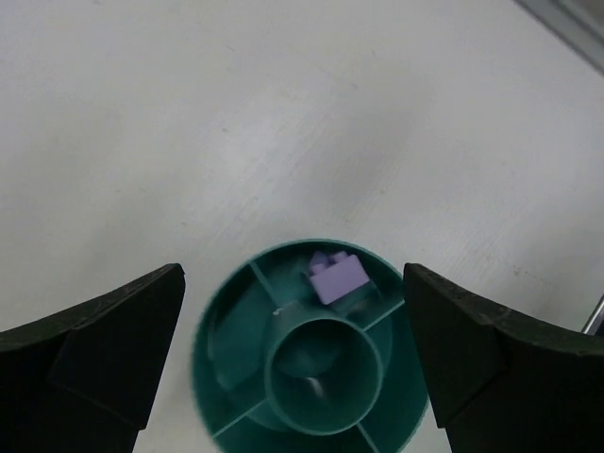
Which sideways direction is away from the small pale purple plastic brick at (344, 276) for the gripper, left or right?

left

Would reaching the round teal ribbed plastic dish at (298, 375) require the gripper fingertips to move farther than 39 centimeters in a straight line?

no

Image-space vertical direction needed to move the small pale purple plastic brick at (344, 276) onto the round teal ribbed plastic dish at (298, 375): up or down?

down

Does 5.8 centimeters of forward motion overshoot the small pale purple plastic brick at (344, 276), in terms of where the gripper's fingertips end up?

yes

